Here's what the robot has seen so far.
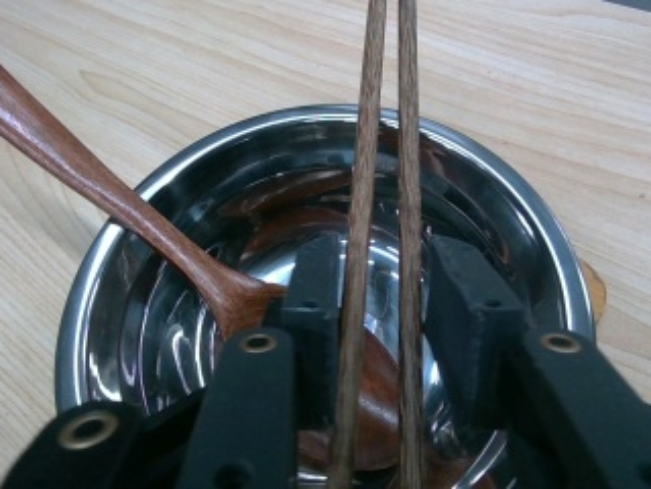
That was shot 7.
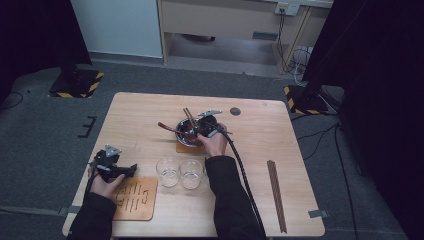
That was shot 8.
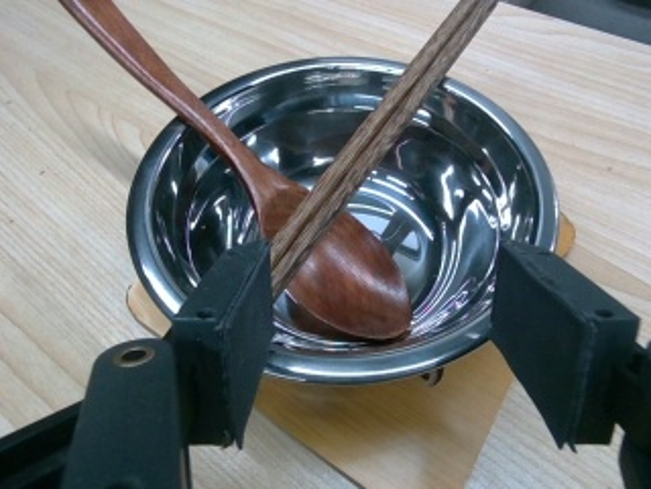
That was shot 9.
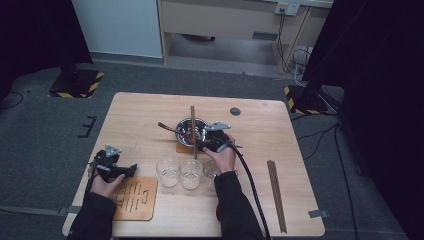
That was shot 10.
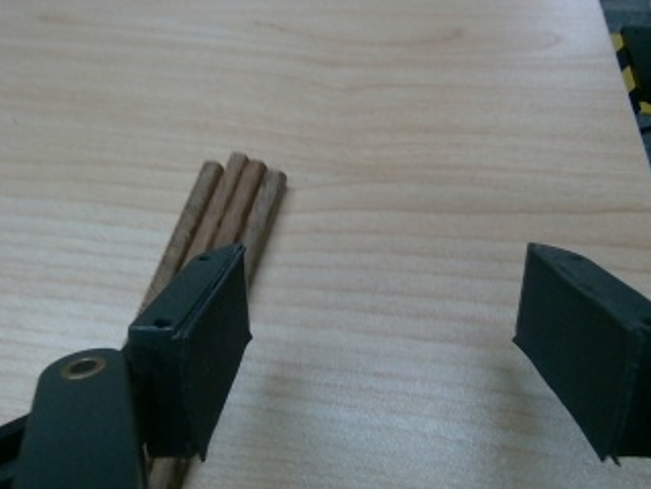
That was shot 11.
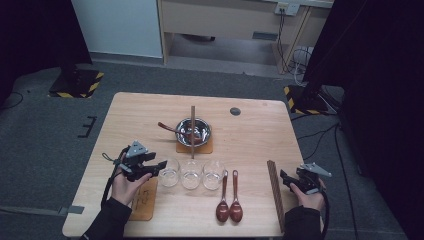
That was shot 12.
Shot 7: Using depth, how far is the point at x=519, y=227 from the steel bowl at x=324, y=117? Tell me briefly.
7.1 cm or so.
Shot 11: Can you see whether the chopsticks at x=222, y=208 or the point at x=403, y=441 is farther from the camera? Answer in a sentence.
That's the chopsticks at x=222, y=208.
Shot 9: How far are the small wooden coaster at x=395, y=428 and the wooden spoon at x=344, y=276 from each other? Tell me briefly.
About 5.2 cm apart.
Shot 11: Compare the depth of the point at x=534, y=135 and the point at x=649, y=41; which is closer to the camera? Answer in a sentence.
That's the point at x=534, y=135.
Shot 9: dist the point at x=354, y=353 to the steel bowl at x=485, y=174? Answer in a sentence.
It comes to 8.7 cm.
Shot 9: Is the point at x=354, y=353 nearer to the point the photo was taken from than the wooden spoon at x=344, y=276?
yes
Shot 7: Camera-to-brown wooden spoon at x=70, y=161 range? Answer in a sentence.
It's roughly 12.8 cm from the lens.
